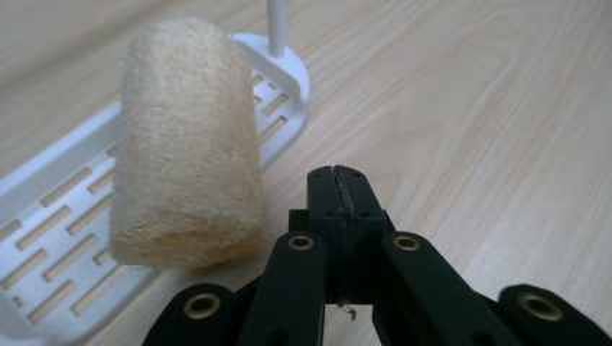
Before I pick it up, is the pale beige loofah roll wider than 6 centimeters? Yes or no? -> No.
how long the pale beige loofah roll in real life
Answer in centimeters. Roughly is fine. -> 9
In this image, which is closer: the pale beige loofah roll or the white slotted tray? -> pale beige loofah roll
